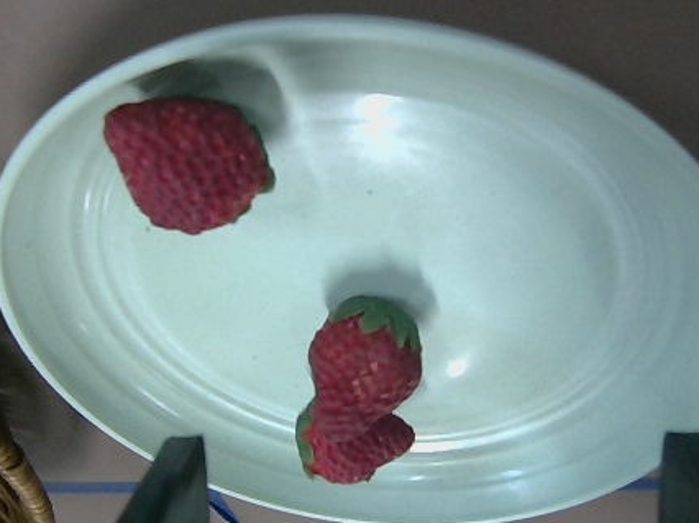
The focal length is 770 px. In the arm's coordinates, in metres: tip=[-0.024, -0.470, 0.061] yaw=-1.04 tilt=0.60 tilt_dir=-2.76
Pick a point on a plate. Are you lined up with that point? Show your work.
Plate: at (465, 181)
Where the gripper would land if lowered straight down: (447, 244)
Error right in the picture ≈ 0.004 m
Error up in the picture ≈ 0.022 m
Picture right, in the arm's axes = (cos(yaw), sin(yaw)) = (cos(-1.04), sin(-1.04)) = (0.506, -0.862)
Picture up, in the arm's axes = (-sin(yaw), cos(yaw)) = (0.862, 0.506)
Move = error right · picture right + error up · picture up = 0.004 · (0.506, -0.862) + 0.022 · (0.862, 0.506) = (0.021, 0.008) m
Target = tip + move = (-0.024, -0.470) + (0.021, 0.008) = (-0.003, -0.462) m
Distance to move = √(0.021² + 0.008²) = 0.022 m
Lined up (within 0.02 m)? 0.022 ≥ 0.02, so no
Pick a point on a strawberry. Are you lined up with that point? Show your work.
Strawberry: at (191, 156)
Where the gripper would land if lowered straight down: (447, 244)
Error right in the picture ≈ -0.053 m
Error up in the picture ≈ 0.045 m
Picture right, in the arm's axes = (cos(yaw), sin(yaw)) = (cos(-1.04), sin(-1.04)) = (0.506, -0.862)
Picture up, in the arm's axes = (-sin(yaw), cos(yaw)) = (0.862, 0.506)
Move = error right · picture right + error up · picture up = -0.053 · (0.506, -0.862) + 0.045 · (0.862, 0.506) = (0.012, 0.068) m
Target = tip + move = (-0.024, -0.470) + (0.012, 0.068) = (-0.012, -0.402) m
Distance to move = √(0.012² + 0.068²) = 0.069 m
Lined up (within 0.02 m)? 0.069 ≥ 0.02, so no
